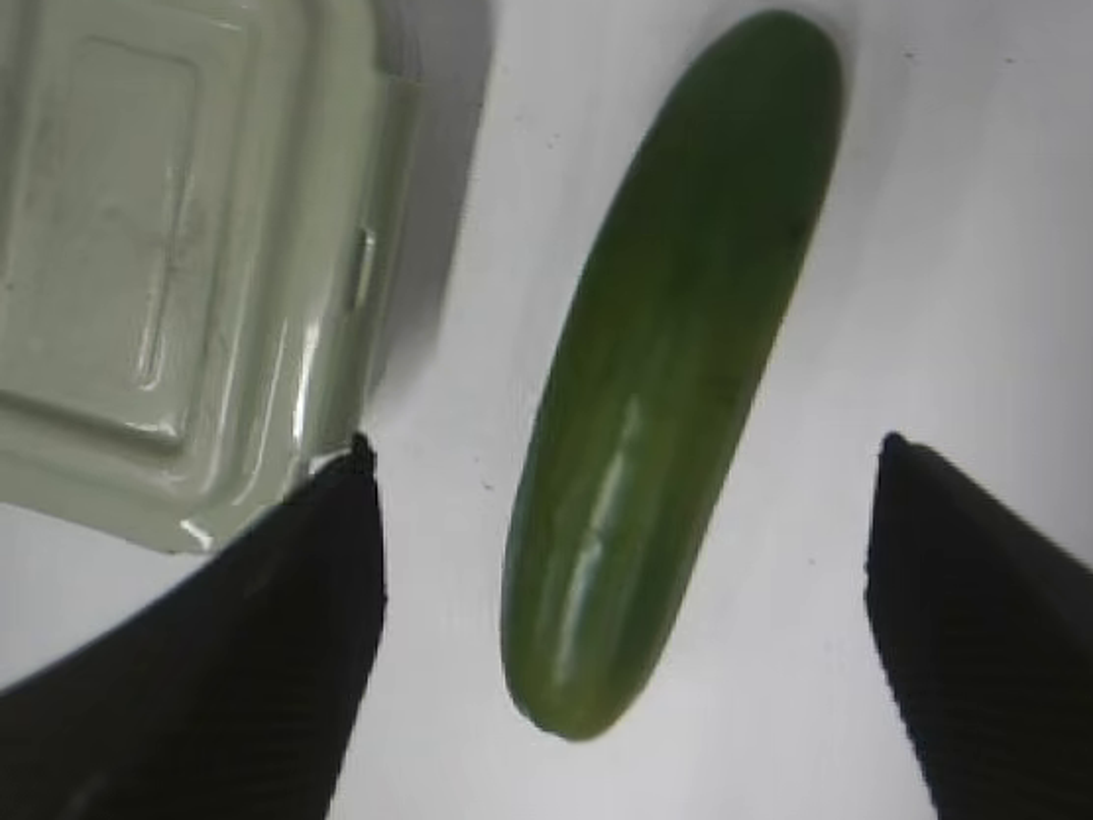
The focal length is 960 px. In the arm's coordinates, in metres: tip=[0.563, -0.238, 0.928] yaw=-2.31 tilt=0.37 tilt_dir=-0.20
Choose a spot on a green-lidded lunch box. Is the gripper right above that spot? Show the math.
Green-lidded lunch box: at (189, 211)
Going straight down, the gripper lands at: (703, 374)
Error right in the picture ≈ -0.115 m
Error up in the picture ≈ 0.037 m
Picture right, in the arm's axes = (cos(yaw), sin(yaw)) = (cos(-2.31), sin(-2.31)) = (-0.674, -0.739)
Picture up, in the arm's axes = (-sin(yaw), cos(yaw)) = (0.739, -0.674)
Move = error right * picture right + error up * picture up = -0.115 * (-0.674, -0.739) + 0.037 * (0.739, -0.674) = (0.105, 0.060) m
New position = tip + move = (0.563, -0.238) + (0.105, 0.060) = (0.668, -0.178) m
Distance to move = sqrt(0.105^2 + 0.060^2) = 0.121 m
Lined up (within 0.02 m)? 0.121 >= 0.02, so no
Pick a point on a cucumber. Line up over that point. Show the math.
Cucumber: at (679, 368)
Going straight down, the gripper lands at: (703, 374)
Error right in the picture ≈ -0.005 m
Error up in the picture ≈ 0.001 m
Picture right, in the arm's axes = (cos(yaw), sin(yaw)) = (cos(-2.31), sin(-2.31)) = (-0.674, -0.739)
Picture up, in the arm's axes = (-sin(yaw), cos(yaw)) = (0.739, -0.674)
Move = error right * picture right + error up * picture up = -0.005 * (-0.674, -0.739) + 0.001 * (0.739, -0.674) = (0.004, 0.003) m
New position = tip + move = (0.563, -0.238) + (0.004, 0.003) = (0.567, -0.235) m
Distance to move = sqrt(0.004^2 + 0.003^2) = 0.005 m
Lined up already (within 0.02 m)? 0.005 < 0.02, so yes
